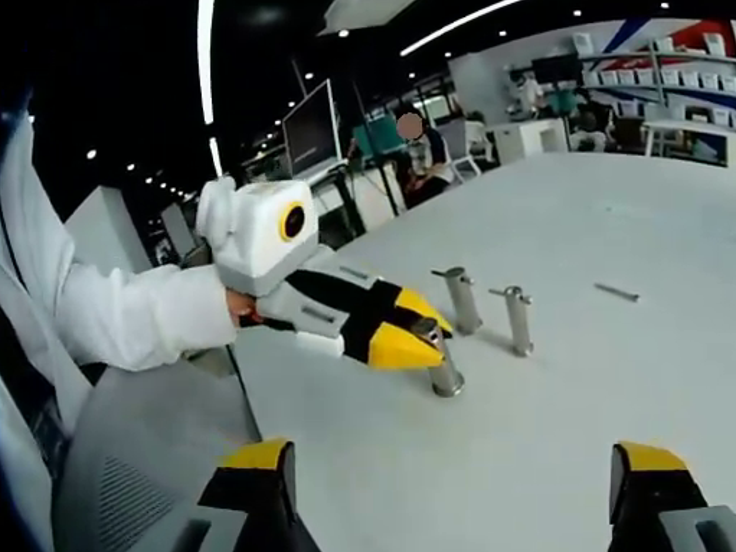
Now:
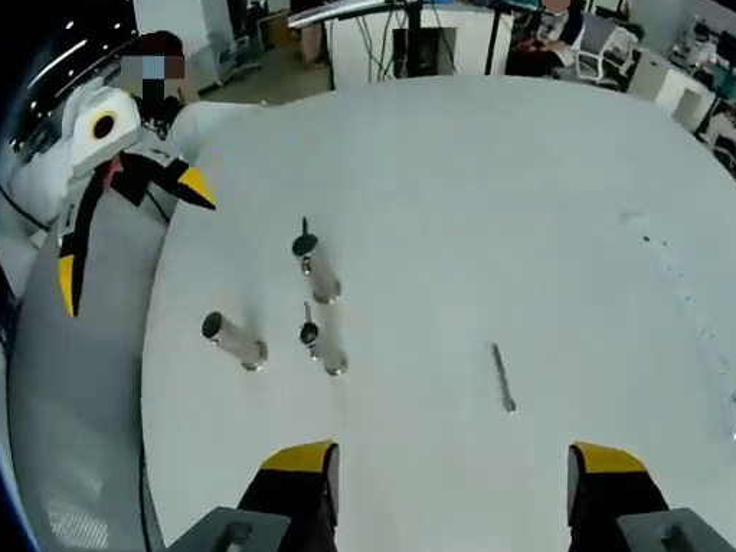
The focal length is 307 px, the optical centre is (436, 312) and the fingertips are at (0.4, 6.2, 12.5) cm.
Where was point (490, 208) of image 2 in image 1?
[519, 244]
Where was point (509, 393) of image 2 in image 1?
[628, 294]
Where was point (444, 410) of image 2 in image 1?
[607, 322]
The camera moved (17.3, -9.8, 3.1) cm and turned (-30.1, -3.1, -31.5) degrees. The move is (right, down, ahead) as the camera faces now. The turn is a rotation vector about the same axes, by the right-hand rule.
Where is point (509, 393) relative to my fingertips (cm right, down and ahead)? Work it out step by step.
Match in image 1: (628, 294)
Lens distortion: too large to triangulate
Depth by eye ≈ 21.3 cm
Right of the camera ≈ 5.3 cm
Down from the camera ≈ 5.9 cm
Offset = (right, down, depth) − fingertips = (5.3, 5.9, 21.3) − (0.4, 6.2, 12.5) = (4.9, -0.3, 8.8) cm
Would closing now pinch that exact spot? no
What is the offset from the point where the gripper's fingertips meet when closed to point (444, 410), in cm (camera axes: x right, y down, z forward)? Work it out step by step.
Match in image 1: (607, 322)
Lens distortion: too large to triangulate
Depth by eye ≈ 20.7 cm
Right of the camera ≈ 0.5 cm
Down from the camera ≈ 6.8 cm
Offset = (right, down, depth) − fingertips = (0.5, 6.8, 20.7) − (0.4, 6.2, 12.5) = (0.1, 0.6, 8.2) cm
Would closing now pinch that exact spot? no
